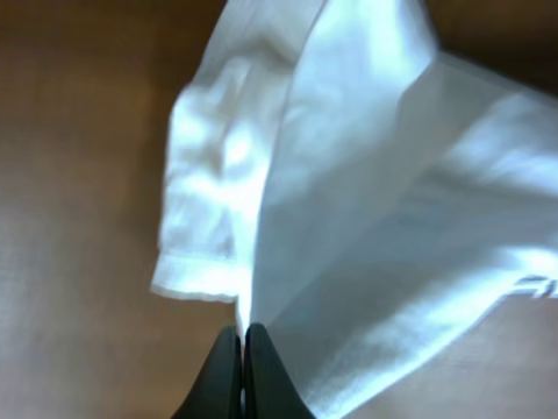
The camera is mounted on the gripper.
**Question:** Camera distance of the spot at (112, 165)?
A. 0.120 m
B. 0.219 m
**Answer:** B

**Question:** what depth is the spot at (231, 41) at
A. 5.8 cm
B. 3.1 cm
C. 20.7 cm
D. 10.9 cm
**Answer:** C

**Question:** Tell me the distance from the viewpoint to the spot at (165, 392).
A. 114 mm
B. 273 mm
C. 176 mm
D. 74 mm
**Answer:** B

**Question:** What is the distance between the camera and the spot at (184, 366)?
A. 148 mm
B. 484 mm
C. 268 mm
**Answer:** C

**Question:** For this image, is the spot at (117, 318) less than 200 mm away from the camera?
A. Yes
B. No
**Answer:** B

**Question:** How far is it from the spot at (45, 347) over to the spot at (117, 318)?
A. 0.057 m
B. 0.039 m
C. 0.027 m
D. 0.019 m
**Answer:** A

